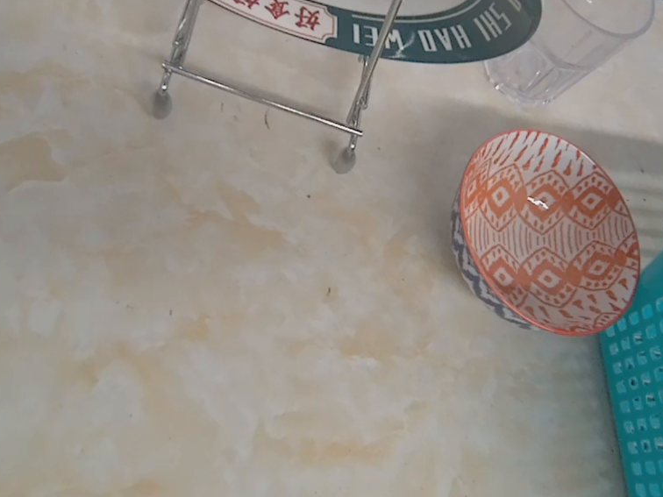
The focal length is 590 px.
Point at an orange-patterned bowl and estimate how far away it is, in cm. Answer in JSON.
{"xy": [540, 223], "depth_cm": 37.4}
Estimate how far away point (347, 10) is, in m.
0.320
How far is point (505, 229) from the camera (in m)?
0.370
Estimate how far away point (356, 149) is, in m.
0.369
